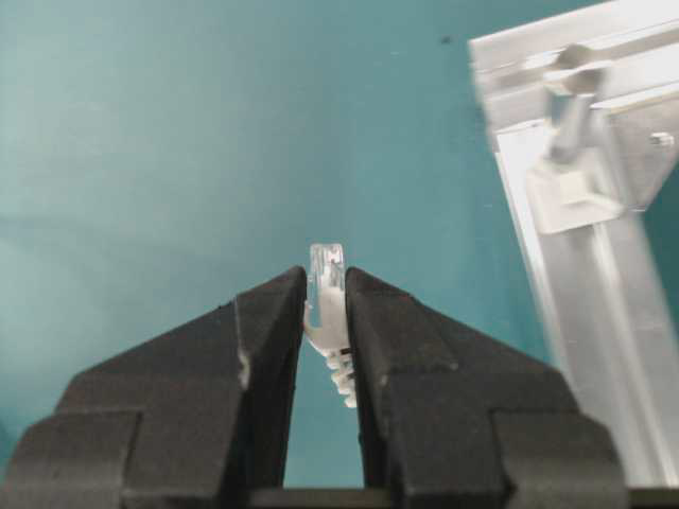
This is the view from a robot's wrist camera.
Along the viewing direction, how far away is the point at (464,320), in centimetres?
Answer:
approx. 22.1 cm
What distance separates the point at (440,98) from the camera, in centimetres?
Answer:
approx. 22.8 cm
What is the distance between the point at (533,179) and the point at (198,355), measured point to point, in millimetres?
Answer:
approx. 128 mm
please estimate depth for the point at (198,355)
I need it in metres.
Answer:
approx. 0.089 m
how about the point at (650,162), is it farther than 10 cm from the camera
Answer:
yep
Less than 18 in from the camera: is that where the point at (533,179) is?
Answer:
yep
